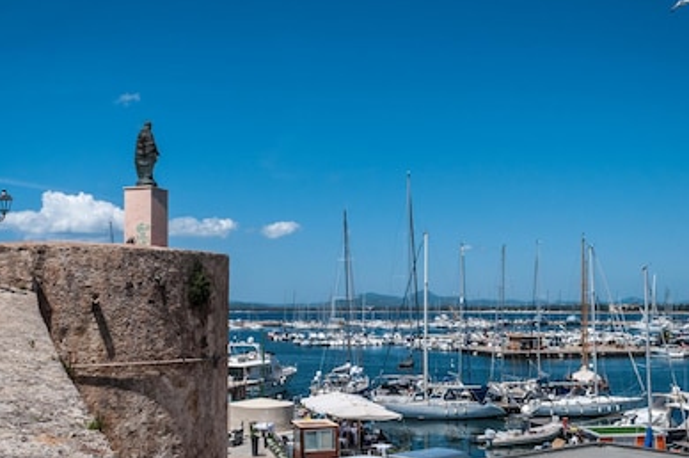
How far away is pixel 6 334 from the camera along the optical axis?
32.6ft

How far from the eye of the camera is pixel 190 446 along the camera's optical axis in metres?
16.9

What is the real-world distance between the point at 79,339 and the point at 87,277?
1206mm

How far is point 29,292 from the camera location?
15.1m

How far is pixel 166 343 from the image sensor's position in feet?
53.7

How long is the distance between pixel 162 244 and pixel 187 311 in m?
3.28

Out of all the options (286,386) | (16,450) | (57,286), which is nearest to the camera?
(16,450)

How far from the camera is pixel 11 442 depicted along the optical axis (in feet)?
15.6

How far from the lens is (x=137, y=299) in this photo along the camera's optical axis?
15937 mm

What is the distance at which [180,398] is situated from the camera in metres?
16.6

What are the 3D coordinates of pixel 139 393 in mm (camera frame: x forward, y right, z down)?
(15937, -4104, 3289)

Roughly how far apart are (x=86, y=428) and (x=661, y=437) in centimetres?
3827

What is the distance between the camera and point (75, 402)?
646cm

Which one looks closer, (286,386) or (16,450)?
(16,450)

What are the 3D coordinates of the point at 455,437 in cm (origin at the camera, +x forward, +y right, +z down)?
(4690, 649, 1223)

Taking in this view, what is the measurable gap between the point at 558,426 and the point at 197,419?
3176 cm

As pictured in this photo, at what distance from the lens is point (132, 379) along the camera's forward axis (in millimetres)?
15858

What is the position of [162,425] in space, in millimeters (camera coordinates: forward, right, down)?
(16295, -3730, 4022)

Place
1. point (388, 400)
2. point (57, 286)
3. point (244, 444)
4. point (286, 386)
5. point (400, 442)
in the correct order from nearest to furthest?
point (57, 286)
point (244, 444)
point (400, 442)
point (388, 400)
point (286, 386)

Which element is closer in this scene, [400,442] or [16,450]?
[16,450]

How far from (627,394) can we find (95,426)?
6766 cm

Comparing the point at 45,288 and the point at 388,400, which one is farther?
the point at 388,400

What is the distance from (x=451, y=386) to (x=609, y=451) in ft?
114
